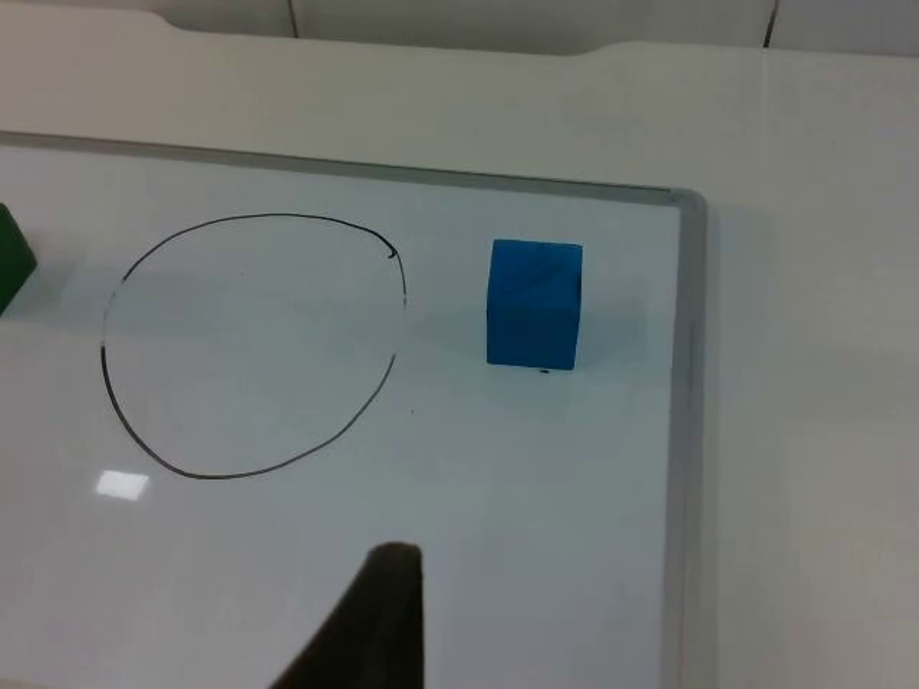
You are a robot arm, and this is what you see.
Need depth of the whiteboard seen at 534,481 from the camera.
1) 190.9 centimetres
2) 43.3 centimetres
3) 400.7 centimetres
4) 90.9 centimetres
2
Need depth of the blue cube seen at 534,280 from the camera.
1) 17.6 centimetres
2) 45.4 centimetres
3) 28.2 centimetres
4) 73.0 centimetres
2
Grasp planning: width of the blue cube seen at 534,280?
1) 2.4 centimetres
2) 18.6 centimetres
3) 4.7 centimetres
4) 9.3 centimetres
3
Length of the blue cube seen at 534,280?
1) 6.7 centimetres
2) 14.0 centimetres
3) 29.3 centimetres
1
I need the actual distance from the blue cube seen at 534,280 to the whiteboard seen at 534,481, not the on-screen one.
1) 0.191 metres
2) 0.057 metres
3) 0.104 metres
3
